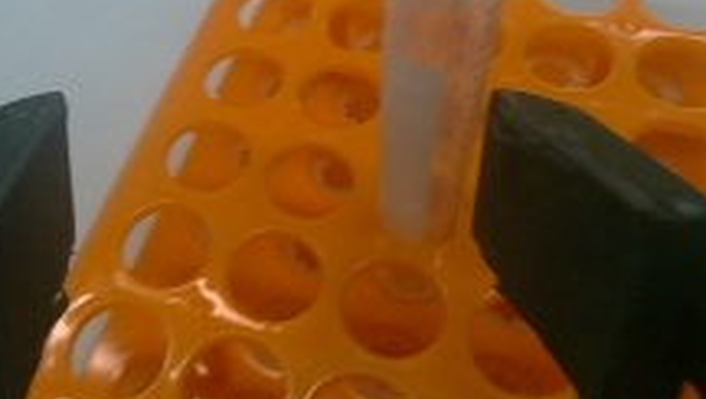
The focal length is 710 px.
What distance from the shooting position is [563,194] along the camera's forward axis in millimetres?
86

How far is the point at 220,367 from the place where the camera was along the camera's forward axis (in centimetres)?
12.7

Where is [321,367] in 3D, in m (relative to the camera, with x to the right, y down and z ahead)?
(-0.006, 0.029, 0.127)

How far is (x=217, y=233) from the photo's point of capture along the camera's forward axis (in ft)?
0.459

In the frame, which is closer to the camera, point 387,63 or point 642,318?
point 642,318

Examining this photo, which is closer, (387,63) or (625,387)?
(625,387)

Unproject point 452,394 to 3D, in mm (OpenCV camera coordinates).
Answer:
(16, 32, 126)

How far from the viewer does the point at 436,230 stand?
0.455 ft

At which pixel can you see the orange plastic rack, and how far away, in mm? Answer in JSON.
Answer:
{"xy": [678, 109], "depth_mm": 156}

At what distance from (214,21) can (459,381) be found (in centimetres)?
10.2

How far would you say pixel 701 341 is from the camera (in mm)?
78

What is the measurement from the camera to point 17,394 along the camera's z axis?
0.074m

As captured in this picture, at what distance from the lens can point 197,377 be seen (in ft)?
0.415

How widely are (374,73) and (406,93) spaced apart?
5.1 centimetres

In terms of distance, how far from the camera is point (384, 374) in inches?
4.99

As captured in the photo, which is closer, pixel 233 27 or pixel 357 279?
pixel 357 279

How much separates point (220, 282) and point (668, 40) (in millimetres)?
110
